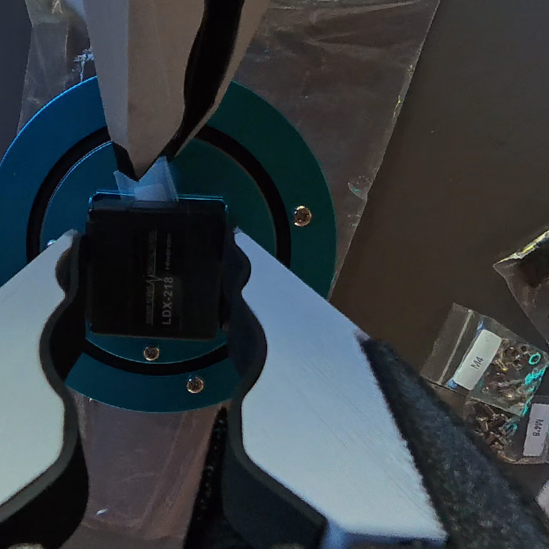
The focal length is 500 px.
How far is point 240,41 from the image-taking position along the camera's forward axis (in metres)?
0.129

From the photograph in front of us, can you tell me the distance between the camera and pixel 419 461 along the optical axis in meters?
0.077

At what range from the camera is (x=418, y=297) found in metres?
0.272

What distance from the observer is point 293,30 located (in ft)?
0.753

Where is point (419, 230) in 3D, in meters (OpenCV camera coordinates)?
(0.064, -0.020, 0.263)

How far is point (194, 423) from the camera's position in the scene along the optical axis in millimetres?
267

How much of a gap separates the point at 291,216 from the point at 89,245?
69mm

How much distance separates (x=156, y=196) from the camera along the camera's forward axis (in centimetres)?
15.4

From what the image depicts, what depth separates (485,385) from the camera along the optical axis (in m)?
0.289

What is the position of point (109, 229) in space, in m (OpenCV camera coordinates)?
(-0.048, -0.013, 0.138)

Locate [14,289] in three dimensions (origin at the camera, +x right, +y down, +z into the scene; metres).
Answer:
(-0.055, 0.003, 0.096)

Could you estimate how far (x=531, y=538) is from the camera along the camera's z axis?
70 mm

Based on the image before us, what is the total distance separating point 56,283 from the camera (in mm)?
101
